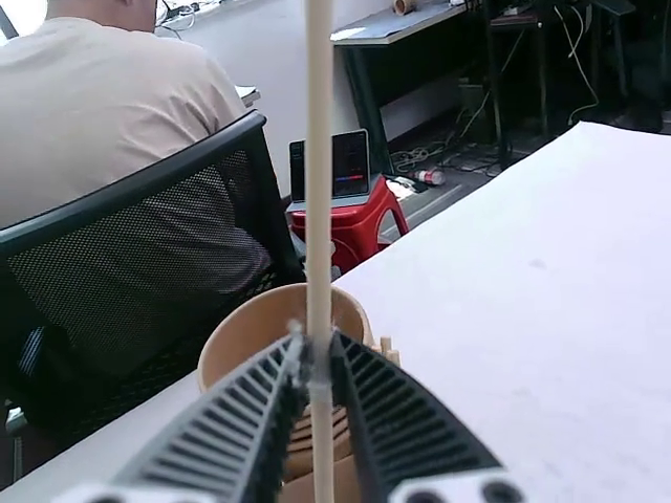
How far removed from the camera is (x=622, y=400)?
33.3 centimetres

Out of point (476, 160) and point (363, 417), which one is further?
point (476, 160)

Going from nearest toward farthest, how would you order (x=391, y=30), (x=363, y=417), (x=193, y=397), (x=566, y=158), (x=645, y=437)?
(x=363, y=417), (x=645, y=437), (x=193, y=397), (x=566, y=158), (x=391, y=30)

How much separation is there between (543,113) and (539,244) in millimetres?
1830

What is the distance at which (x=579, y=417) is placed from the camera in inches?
13.04

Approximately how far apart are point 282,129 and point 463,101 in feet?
3.445

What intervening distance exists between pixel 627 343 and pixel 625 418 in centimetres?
7.1

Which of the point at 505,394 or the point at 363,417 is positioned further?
the point at 505,394

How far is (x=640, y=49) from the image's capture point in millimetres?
1615

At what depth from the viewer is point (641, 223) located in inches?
18.84

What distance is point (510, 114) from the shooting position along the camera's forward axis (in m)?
2.344

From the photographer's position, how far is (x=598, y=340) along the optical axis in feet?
1.246

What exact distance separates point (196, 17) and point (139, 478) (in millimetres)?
2310

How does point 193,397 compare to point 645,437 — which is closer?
point 645,437

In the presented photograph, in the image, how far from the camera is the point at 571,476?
0.991 ft

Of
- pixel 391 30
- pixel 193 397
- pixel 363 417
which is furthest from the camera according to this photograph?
pixel 391 30

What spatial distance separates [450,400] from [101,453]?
312 mm

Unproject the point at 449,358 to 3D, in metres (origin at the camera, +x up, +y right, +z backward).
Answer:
(-0.090, 0.096, -0.403)

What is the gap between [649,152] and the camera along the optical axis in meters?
0.577

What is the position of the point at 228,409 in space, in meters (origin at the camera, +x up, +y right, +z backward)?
(-0.032, -0.022, -0.096)

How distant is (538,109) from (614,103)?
341 mm

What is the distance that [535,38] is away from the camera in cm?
188.3

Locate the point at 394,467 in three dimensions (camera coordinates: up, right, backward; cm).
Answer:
(-3.8, 1.0, -8.5)
